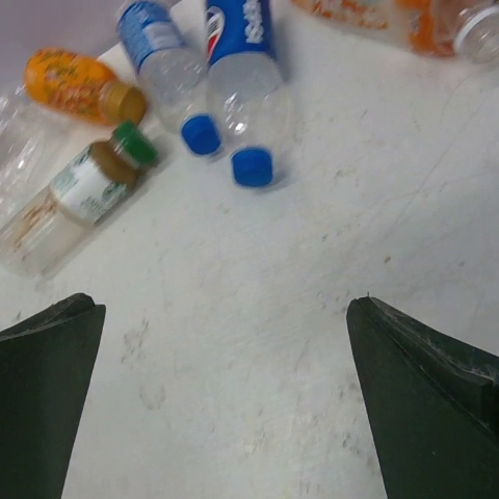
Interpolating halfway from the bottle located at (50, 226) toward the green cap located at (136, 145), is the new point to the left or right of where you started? right
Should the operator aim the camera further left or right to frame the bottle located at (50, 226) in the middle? left
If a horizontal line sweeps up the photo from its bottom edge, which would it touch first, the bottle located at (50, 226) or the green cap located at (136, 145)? the bottle
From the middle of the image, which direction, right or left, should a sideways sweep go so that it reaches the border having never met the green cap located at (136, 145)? right
